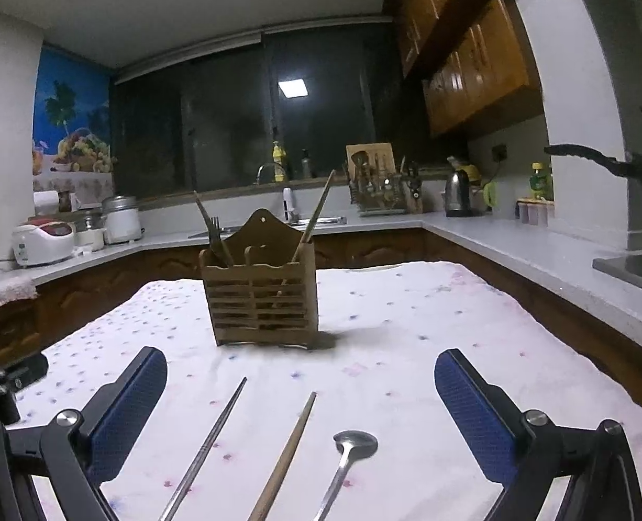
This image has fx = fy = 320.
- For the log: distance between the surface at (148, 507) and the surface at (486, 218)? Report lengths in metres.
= 1.41
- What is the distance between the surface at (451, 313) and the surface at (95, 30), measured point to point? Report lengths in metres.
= 2.35
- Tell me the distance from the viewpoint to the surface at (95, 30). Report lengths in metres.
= 1.24
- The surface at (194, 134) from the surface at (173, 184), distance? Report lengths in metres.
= 0.39
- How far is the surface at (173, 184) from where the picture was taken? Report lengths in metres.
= 2.04
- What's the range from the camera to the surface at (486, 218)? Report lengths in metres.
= 1.24
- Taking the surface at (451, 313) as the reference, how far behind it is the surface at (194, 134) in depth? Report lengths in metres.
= 1.53
